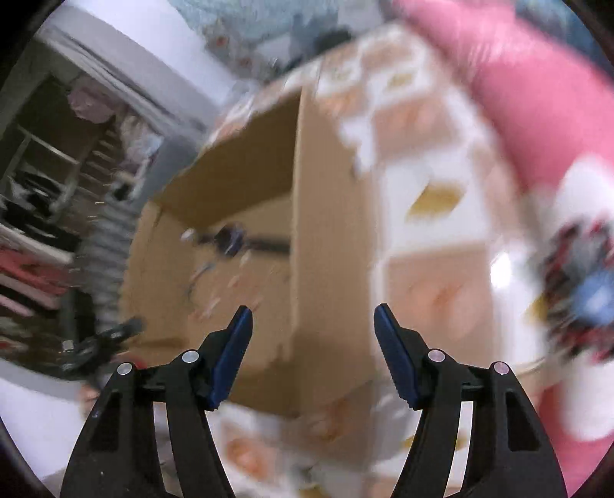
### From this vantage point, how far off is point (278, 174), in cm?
~25.5 centimeters.

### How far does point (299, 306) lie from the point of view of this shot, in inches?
~4.0 inches.

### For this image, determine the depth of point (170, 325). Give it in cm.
~28.9 centimeters.

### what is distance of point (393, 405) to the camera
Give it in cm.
~15.3 centimeters.

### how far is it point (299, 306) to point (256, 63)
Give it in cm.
~205.4 centimeters.

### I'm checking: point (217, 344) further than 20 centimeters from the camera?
No.

